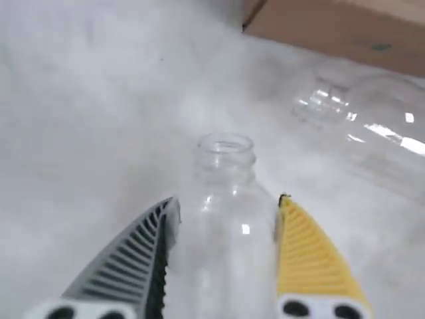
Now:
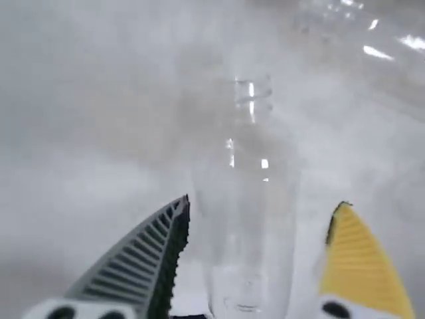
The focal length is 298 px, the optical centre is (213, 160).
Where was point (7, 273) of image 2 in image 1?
out of view
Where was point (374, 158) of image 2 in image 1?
[365, 231]
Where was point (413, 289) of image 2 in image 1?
out of view
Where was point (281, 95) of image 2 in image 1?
[282, 171]
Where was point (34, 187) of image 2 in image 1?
[35, 256]
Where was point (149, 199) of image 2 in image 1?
hidden
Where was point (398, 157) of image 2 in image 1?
[386, 231]
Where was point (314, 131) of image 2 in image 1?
[311, 205]
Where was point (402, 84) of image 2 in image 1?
[382, 165]
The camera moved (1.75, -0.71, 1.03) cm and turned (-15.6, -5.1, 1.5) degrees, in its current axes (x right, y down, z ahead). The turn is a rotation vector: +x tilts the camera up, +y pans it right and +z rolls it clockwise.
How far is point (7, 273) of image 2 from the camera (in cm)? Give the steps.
Same point in image 1: out of view, so can't triangulate
Depth by eye ~ 17.1 cm
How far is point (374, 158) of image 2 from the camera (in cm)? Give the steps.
Same point in image 1: (365, 231)
Lens distortion: small
Without the rotation = (365, 231) rotated by (15.6, 5.1, -1.5) degrees = (396, 146)
Disparity in x = 396 - 374 = 22 px
Pixels from centre = 396 - 213 = 183 px
Depth = (focal length * move right - pixels from centre * move ahead) / disparity = (298 * 1.75 - 183 * 1.03) / 22 = (521.5 - 188.49) / 22 = 333.01 / 22 = 15.1 cm
